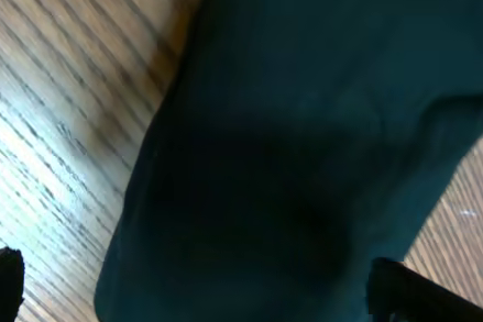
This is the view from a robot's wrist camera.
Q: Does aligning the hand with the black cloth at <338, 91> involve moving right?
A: Yep
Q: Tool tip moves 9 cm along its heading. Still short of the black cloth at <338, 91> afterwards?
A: Nope
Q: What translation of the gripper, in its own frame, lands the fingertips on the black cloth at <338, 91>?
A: 4.9 cm right; 3.5 cm up; 4.5 cm forward
